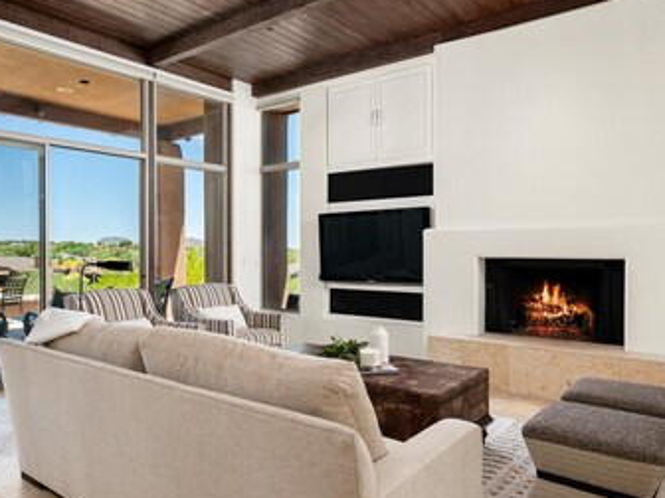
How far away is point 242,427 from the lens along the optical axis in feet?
5.10

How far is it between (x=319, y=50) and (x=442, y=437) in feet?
16.3

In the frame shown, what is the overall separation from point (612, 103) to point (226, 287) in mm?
3753

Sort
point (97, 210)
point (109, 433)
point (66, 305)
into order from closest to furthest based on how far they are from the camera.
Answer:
1. point (109, 433)
2. point (66, 305)
3. point (97, 210)

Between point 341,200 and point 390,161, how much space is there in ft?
2.38

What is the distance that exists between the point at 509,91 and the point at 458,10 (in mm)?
876

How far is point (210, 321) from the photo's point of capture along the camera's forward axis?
15.9 ft

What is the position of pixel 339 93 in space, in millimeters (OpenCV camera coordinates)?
(37, -1743, 6255)

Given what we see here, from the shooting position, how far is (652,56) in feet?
14.6

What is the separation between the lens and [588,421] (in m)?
2.37

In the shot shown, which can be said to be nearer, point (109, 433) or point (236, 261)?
point (109, 433)

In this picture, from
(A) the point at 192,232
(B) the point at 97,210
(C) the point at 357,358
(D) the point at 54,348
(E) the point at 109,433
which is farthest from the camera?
(A) the point at 192,232

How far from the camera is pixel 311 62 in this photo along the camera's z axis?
633 cm

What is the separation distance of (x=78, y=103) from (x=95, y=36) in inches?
26.2

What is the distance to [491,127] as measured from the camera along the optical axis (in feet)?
16.8

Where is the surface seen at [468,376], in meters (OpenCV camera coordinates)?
(0.79, 0.77, 3.47)

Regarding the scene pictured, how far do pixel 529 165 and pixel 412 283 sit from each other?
160 cm

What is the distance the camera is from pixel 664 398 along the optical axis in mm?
2831

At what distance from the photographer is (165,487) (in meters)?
1.82

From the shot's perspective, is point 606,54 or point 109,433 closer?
point 109,433

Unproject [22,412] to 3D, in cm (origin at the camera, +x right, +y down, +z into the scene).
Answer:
(-152, 80, 251)

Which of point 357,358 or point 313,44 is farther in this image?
point 313,44

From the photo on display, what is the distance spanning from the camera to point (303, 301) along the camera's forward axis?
21.5 feet
